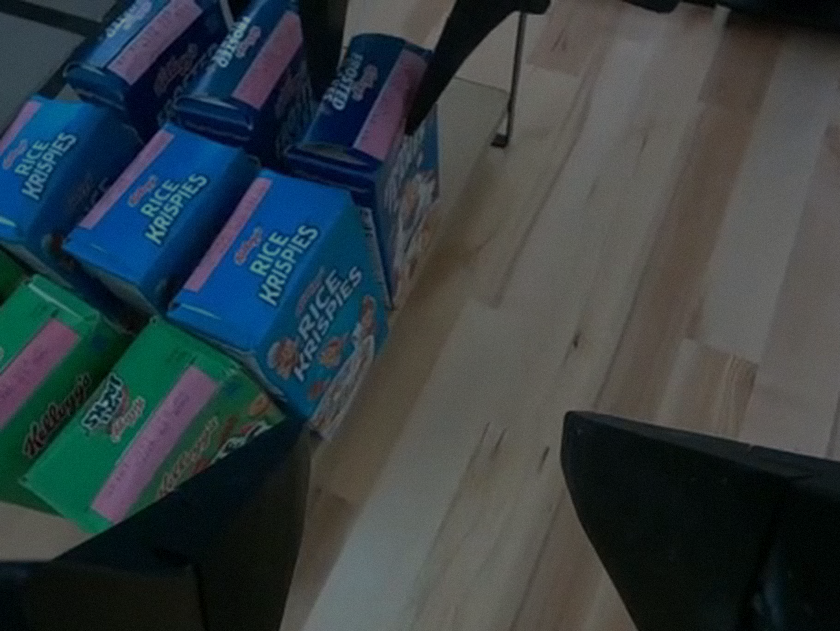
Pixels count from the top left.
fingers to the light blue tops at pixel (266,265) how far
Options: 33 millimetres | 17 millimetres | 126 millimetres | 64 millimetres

126 millimetres

